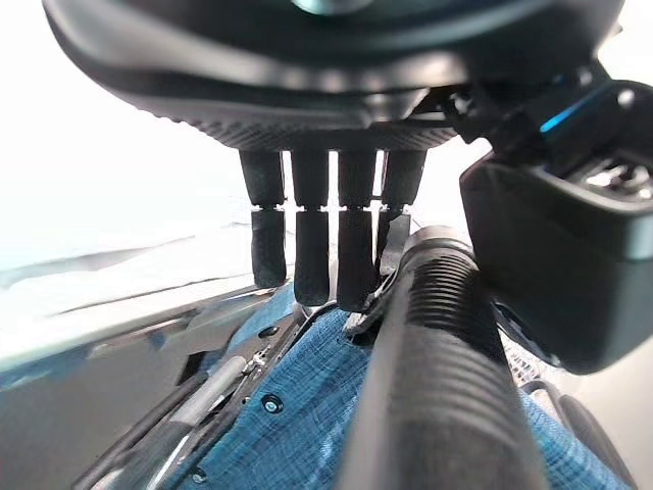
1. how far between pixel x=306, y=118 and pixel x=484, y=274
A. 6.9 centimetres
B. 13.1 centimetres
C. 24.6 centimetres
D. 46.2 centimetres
A.
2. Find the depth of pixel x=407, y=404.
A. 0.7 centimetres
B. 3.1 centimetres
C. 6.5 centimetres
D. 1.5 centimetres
C.
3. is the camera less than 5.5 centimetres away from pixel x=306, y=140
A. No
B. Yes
A.
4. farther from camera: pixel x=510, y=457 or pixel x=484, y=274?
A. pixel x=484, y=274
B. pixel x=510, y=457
A.
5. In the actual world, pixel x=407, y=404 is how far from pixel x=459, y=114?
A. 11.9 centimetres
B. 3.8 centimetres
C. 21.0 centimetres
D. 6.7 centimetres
D.
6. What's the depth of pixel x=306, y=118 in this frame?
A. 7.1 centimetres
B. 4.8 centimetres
A.
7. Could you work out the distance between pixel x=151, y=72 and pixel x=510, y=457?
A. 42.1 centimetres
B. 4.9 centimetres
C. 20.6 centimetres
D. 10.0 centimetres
D.
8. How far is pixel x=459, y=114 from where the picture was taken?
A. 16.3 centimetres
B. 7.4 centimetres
B.
